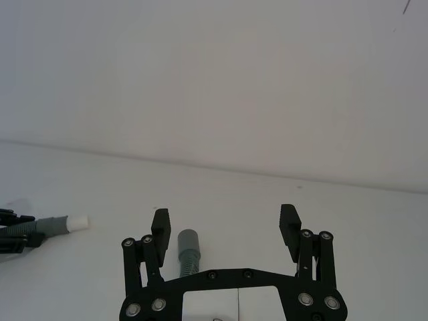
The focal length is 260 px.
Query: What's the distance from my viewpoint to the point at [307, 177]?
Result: Approximately 55.8 centimeters
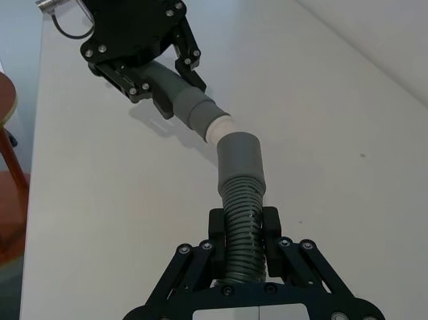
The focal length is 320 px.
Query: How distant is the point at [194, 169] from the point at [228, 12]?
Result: Approximately 35.6 centimeters
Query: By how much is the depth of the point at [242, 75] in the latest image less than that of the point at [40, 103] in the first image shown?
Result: 17.2 centimeters
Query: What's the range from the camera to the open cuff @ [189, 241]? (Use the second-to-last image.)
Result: Approximately 32.1 centimeters
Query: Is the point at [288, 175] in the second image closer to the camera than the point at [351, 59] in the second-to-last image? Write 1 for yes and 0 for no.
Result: 1
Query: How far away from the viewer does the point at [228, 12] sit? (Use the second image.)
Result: Approximately 53.2 centimeters
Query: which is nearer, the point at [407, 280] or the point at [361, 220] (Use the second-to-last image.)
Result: The point at [407, 280]
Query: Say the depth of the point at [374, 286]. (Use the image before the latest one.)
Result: Approximately 34.3 centimeters
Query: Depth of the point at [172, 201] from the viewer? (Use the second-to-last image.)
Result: Approximately 45.4 centimeters
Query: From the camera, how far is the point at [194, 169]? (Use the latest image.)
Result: Approximately 29.3 centimeters
